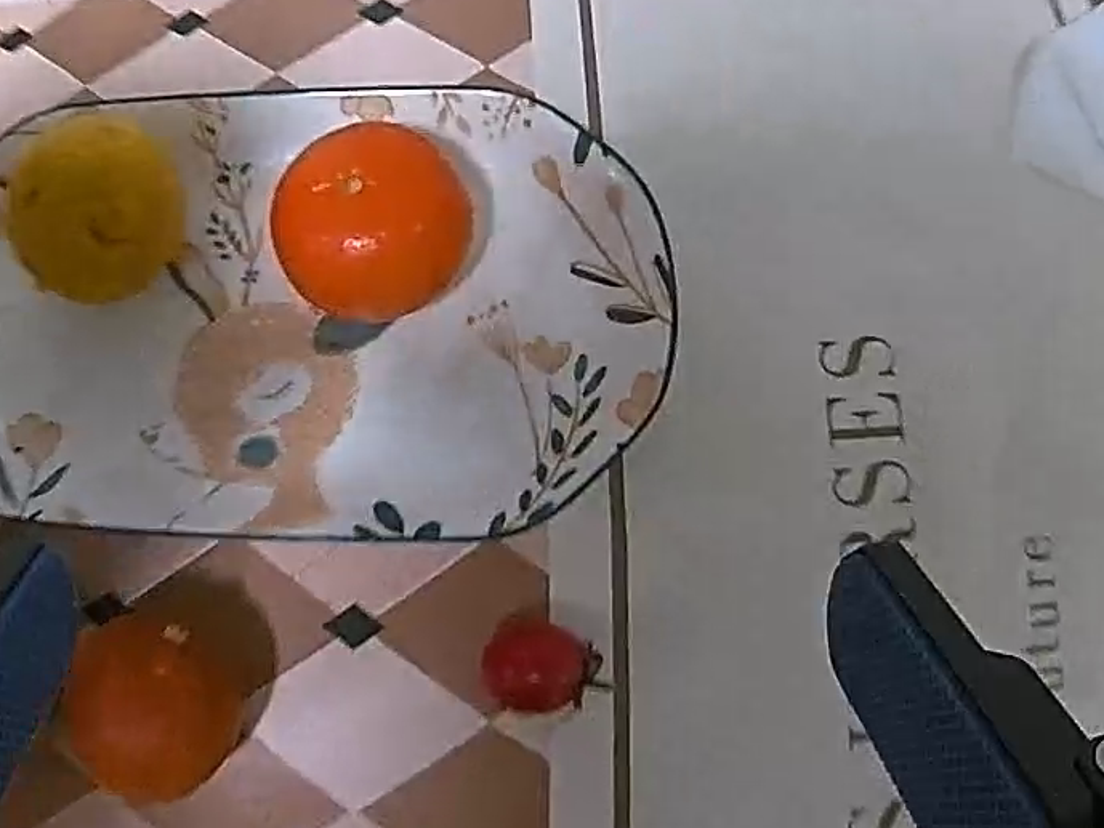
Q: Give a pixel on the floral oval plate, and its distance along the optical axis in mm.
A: (585, 359), 325 mm
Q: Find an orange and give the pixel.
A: (372, 218)
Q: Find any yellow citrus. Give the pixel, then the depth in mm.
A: (92, 207), 299 mm
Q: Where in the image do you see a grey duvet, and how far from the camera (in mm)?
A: Grey duvet not visible.
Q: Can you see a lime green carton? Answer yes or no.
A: No.
